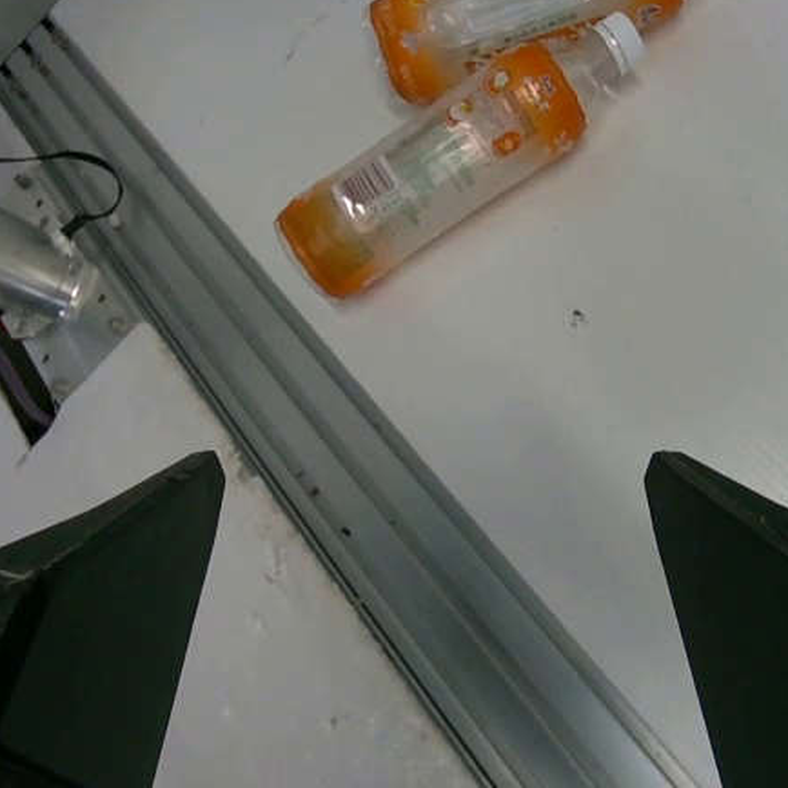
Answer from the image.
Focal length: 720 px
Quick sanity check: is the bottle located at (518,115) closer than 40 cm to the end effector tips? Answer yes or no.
Yes
